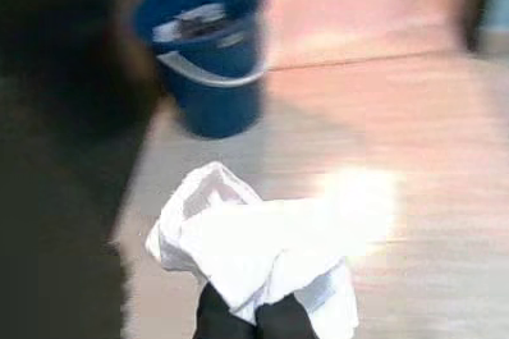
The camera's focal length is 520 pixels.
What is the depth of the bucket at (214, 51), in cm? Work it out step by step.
Actual span ~ 21.7 cm
Endpoints: (162, 78), (258, 30)
Span in the image = sqrt((258 - 162)**2 + (78 - 30)**2) = 107 px
Depth = focal length * actual span / span in the image = 520 * 21.7 / 107 = 105.5 cm
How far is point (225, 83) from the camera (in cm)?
105.6
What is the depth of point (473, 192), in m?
0.972
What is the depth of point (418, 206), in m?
0.978
